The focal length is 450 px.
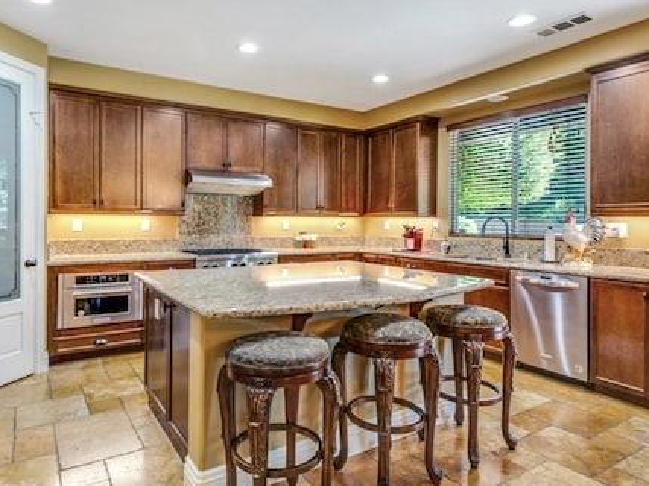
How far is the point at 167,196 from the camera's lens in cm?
456

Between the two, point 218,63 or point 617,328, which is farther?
point 218,63

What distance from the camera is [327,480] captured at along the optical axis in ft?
5.99

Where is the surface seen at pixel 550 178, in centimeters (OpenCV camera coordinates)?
(212, -61, 445)

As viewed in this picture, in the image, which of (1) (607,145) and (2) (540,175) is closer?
(1) (607,145)

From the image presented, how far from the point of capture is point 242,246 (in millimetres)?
5368

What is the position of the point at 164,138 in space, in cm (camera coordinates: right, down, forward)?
(-165, -107, 452)

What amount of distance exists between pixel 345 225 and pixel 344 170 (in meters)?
0.81

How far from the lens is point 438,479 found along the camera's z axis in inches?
86.5

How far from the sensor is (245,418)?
2097mm

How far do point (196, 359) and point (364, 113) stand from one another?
4938mm

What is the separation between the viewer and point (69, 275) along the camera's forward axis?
3.71m

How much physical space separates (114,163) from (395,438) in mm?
3462

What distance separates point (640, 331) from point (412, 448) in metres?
1.84

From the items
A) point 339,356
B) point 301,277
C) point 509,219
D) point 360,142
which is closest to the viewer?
point 339,356

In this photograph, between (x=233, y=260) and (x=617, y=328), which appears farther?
(x=233, y=260)

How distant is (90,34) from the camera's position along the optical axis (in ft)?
11.2

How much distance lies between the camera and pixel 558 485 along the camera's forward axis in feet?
7.35

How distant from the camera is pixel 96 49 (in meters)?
3.73

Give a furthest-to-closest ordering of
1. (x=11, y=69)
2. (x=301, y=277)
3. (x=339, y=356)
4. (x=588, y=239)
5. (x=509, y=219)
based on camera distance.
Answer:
(x=509, y=219)
(x=588, y=239)
(x=11, y=69)
(x=301, y=277)
(x=339, y=356)

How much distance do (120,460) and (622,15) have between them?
427 centimetres

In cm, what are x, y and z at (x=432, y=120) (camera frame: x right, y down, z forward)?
(126, -146, 546)

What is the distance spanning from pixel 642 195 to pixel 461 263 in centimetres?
144
